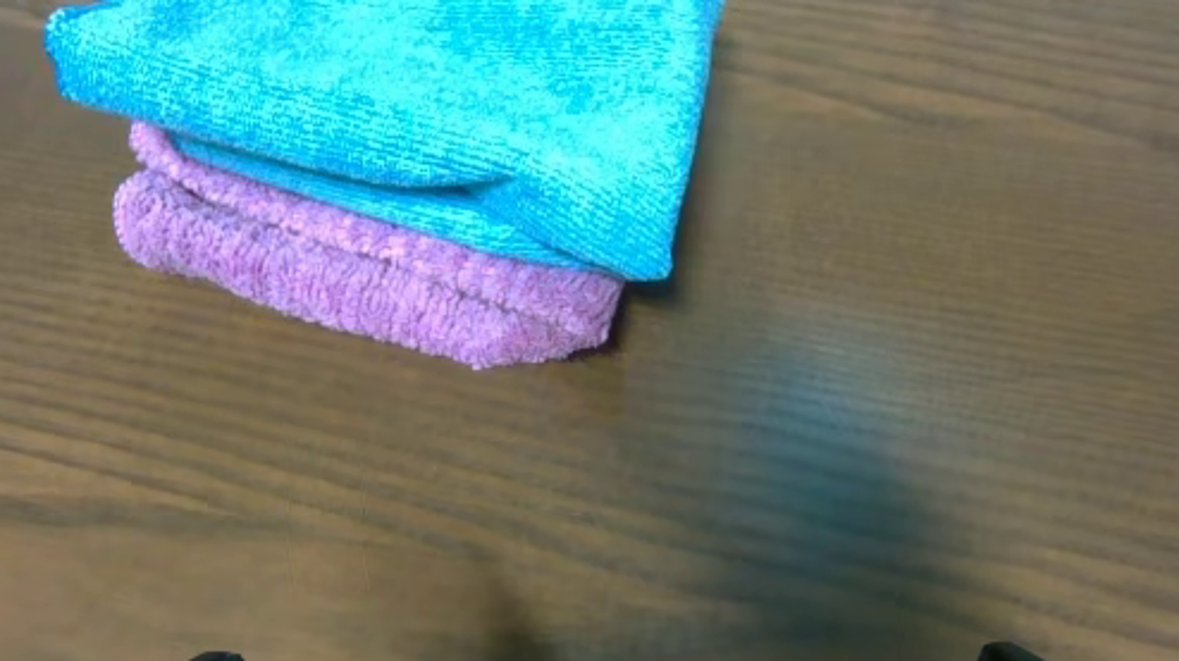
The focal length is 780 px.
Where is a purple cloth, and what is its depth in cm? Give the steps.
Location: (347, 270)
Endpoints: (120, 188), (597, 344)
Apparent size = sqrt((597 - 120)^2 + (344 - 188)^2) = 502 px
Actual size ≈ 14.5 cm
Depth = focal length * actual size / apparent size = 780 * 14.5 / 502 = 22.5 cm
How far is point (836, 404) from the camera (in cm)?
21.4
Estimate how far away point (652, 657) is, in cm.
18.2
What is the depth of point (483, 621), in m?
0.186
